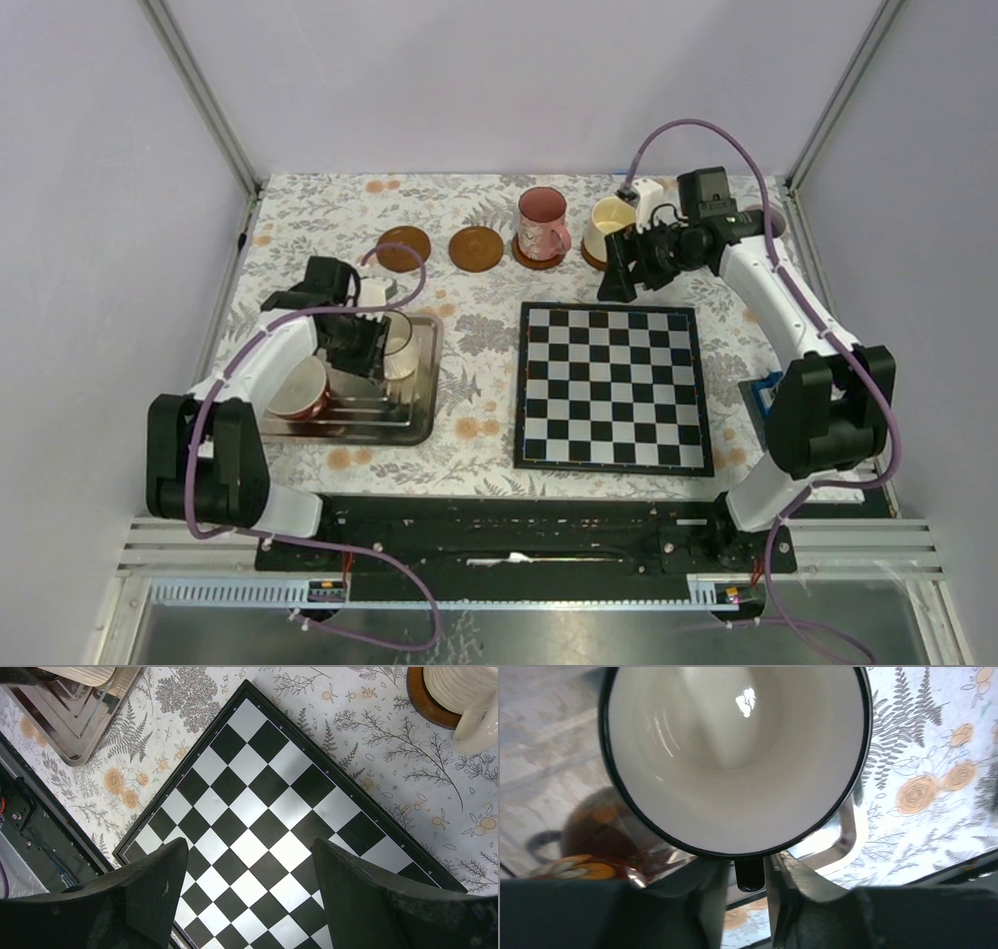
> Which way should the end effector shift to line up with the cream-yellow cup located at [463, 691], left or right?
Right, judging by the image.
> Would moving the gripper 3 in in its pointing direction leave it still before the cream-yellow cup located at [463, 691]? True or false?
true
